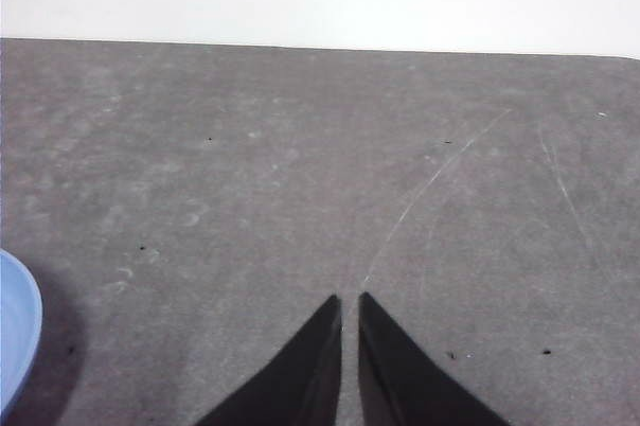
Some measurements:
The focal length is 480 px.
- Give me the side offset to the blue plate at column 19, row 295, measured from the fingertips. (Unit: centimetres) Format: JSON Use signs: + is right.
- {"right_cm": -17.1}
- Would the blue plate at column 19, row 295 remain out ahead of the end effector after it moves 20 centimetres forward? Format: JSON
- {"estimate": false}
